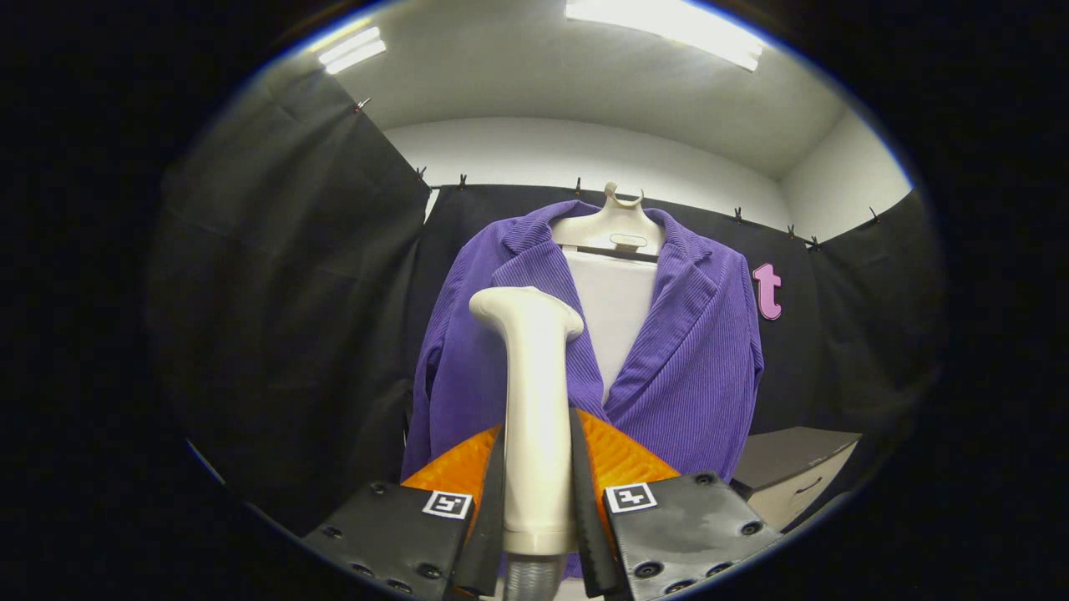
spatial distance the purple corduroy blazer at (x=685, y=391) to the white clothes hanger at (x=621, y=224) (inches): 10.4
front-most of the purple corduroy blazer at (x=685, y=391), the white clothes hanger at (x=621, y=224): purple corduroy blazer
